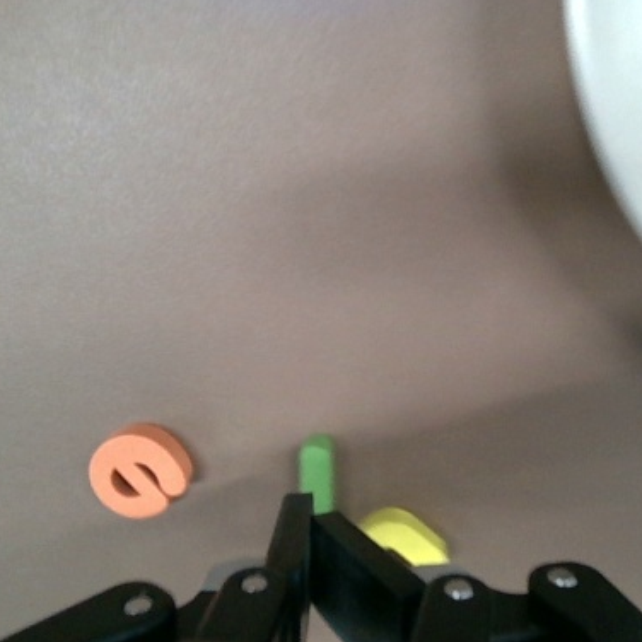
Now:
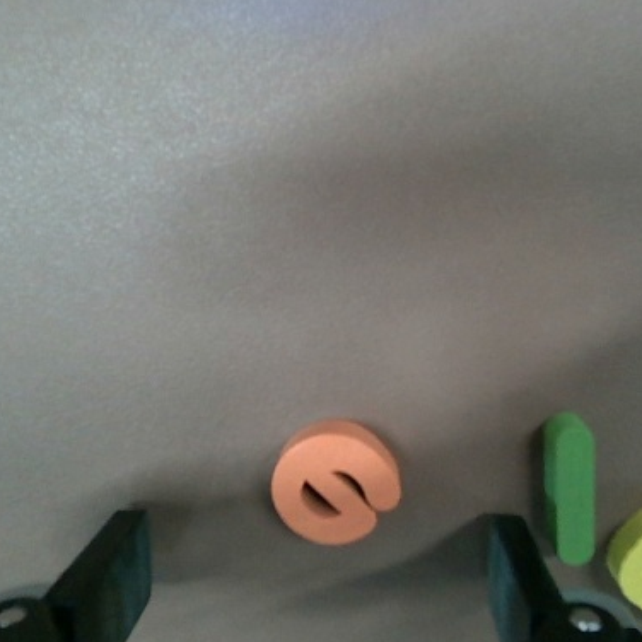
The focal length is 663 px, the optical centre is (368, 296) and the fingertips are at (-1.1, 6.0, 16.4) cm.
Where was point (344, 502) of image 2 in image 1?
[143, 487]
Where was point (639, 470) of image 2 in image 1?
[374, 481]
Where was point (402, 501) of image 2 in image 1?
[186, 488]
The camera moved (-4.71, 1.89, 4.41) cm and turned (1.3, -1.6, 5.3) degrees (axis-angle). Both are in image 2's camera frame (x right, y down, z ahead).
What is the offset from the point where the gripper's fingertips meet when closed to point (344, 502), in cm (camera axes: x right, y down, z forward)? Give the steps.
In image 1: (143, 487)
Lens distortion: small
Without the rotation = (143, 487) rotated by (-1.3, 1.6, -5.3) degrees = (181, 521)
Disparity in x = 181 - 344 = -163 px
Pixels from centre = 181 - 368 = -187 px
Depth = (focal length * move right - pixels from centre * move ahead) / disparity = (663 * (-4.71) - (-187) * 4.41) / (-163) = (-3122.73 - (-824.67)) / (-163) = -2298.06 / (-163) = 14.1 cm
Right of the camera = (x - centre x) * depth / focal length = (344 - 368) * 14.1 / 663 = -0.5 cm
Down from the camera = (y - centre y) * depth / focal length = (502 - 296) * 14.1 / 663 = 4.4 cm
From the fingertips = (right, down, depth) - fingertips = (-0.5, 4.4, 14.1) - (-1.1, 6.0, 16.4) = (0.6, -1.6, -2.3) cm
Between the fingers? no
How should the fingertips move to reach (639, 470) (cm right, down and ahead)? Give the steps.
In image 1: (374, 481)
Lens distortion: small
Without the rotation = (374, 481) rotated by (-1.3, 1.6, -5.3) degrees = (410, 495)
Disparity in x = 410 - 639 = -229 px
Pixels from centre = 410 - 368 = 42 px
Depth = (focal length * move right - pixels from centre * move ahead) / disparity = (663 * (-4.71) - 42 * 4.41) / (-229) = (-3122.73 - 185.22) / (-229) = -3307.95 / (-229) = 14.4 cm
Right of the camera = (x - centre x) * depth / focal length = (639 - 368) * 14.4 / 663 = 5.9 cm
Down from the camera = (y - centre y) * depth / focal length = (470 - 296) * 14.4 / 663 = 3.8 cm
From the fingertips = (right, down, depth) - fingertips = (5.9, 3.8, 14.4) - (-1.1, 6.0, 16.4) = (7.0, -2.2, -2.0) cm
Between the fingers? no
